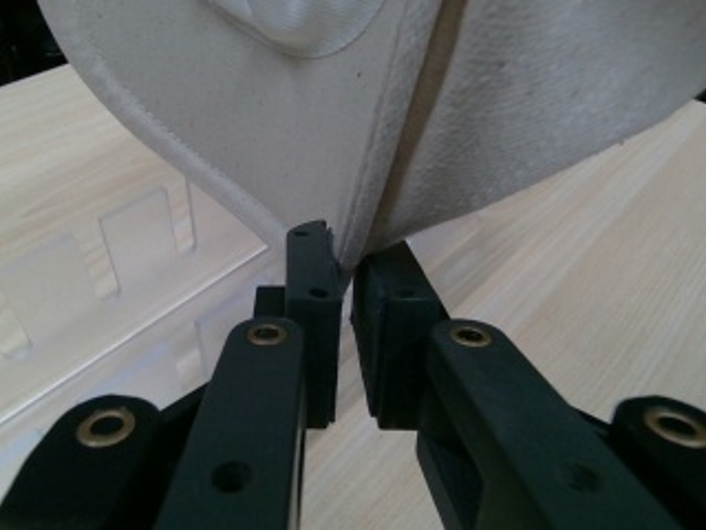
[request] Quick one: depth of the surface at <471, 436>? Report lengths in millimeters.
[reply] About 65 mm.
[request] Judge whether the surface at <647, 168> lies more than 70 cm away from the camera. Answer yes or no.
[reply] No.
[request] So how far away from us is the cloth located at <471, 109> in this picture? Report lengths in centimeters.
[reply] 8.2 cm, roughly.
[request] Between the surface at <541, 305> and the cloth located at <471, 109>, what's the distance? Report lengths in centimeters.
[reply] That's roughly 18.3 cm.
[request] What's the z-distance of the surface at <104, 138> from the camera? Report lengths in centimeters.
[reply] The depth is 32.1 cm.
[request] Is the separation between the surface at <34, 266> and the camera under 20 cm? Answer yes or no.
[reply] Yes.
